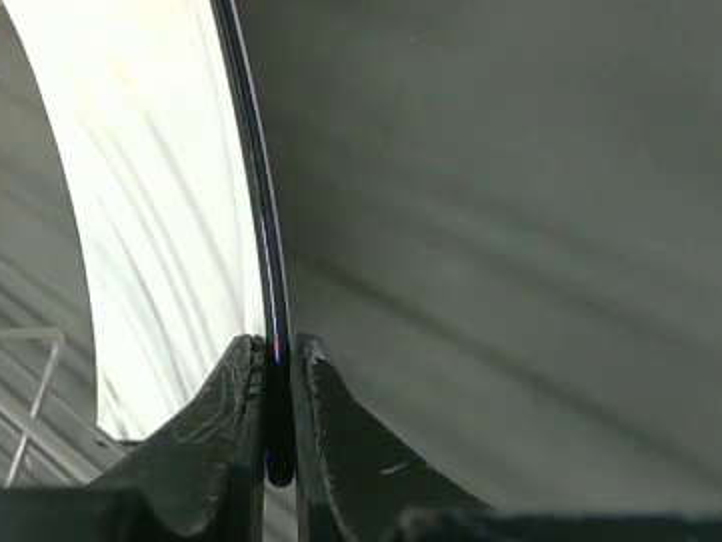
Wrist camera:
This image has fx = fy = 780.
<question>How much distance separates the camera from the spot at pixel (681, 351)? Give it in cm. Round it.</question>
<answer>23cm</answer>
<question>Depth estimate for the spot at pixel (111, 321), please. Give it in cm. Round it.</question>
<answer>30cm</answer>
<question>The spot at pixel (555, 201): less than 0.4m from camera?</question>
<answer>yes</answer>
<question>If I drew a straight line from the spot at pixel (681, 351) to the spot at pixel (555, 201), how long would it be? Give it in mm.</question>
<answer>56mm</answer>
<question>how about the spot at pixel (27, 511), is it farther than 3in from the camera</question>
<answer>no</answer>
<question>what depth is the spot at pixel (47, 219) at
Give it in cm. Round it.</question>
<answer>35cm</answer>
